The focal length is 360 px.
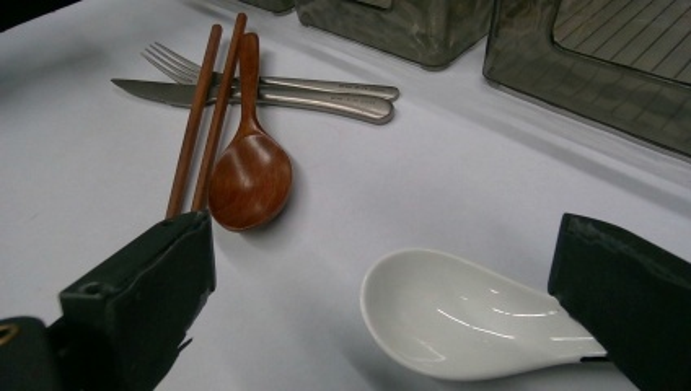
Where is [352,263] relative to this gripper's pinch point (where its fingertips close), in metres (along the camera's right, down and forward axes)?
(-0.006, 0.021, 0.034)

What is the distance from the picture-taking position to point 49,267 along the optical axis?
0.17m

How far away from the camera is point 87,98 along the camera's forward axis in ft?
0.94

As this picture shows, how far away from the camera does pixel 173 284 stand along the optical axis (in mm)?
66

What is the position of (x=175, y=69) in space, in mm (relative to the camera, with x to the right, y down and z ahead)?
(-136, -102, 283)

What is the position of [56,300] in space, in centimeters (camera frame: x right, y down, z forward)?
(-13.2, 4.8, 16.1)

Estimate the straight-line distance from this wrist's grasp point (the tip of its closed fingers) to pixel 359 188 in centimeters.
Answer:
6.1

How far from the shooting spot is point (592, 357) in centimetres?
10.7

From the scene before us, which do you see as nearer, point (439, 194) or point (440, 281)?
point (440, 281)

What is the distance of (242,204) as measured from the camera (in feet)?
0.53

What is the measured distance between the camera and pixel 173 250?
0.216ft

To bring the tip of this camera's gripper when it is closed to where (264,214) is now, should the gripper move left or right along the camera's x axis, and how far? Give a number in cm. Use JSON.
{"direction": "left", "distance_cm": 4.5}

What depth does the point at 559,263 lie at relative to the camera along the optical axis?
0.08 m

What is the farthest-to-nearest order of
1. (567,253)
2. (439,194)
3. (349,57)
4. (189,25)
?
(189,25)
(349,57)
(439,194)
(567,253)

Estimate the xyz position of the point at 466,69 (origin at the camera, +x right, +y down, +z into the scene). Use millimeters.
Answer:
(75, -78, 219)

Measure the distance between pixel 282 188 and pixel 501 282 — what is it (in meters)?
0.10

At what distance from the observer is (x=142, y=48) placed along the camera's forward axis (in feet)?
1.08

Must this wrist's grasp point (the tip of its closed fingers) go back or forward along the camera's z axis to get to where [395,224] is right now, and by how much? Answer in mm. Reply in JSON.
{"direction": "forward", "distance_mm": 43}

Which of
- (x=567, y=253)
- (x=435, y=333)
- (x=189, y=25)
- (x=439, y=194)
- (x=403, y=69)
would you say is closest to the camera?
(x=567, y=253)

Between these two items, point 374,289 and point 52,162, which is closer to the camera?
point 374,289

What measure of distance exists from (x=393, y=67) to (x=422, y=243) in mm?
135

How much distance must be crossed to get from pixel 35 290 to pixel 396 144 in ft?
0.62

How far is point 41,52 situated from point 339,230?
410 millimetres

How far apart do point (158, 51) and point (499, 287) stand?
1.103 ft

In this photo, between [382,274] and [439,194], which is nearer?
[382,274]

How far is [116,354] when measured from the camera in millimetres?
53

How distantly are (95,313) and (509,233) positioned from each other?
13.8 cm
